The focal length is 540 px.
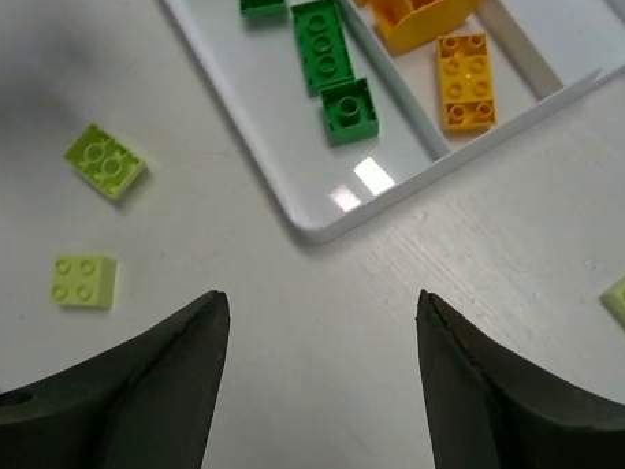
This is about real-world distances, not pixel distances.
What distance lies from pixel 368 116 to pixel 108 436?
0.29 m

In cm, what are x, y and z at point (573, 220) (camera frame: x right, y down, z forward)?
(16.4, -0.9, 32.5)

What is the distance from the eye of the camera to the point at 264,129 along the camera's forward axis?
14.36 inches

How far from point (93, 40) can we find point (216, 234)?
0.18 m

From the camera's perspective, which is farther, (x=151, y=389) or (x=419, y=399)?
(x=419, y=399)

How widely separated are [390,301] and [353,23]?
18.8 cm

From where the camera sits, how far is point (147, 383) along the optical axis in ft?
0.30

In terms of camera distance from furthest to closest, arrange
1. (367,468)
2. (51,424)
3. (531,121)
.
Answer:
(531,121) → (367,468) → (51,424)

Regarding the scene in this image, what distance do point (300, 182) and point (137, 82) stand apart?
0.14 meters

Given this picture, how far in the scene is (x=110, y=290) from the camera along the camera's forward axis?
0.35 metres

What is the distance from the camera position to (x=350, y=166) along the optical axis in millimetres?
350

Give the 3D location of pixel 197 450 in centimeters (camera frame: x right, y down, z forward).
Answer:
(-2.6, 4.9, 12.1)

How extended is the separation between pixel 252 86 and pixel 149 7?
105 millimetres

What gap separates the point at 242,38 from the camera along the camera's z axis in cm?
38.3

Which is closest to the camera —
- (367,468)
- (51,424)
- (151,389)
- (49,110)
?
(51,424)

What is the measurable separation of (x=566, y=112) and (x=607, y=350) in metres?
0.15

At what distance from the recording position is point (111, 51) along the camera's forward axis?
397 mm

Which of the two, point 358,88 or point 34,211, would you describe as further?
point 34,211

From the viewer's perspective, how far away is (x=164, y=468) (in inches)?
3.90

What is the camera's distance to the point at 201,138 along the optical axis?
1.218 ft

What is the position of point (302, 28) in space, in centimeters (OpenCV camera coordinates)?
(-0.6, -14.2, 37.1)

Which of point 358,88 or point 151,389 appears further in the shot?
point 358,88

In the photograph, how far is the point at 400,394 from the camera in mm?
316
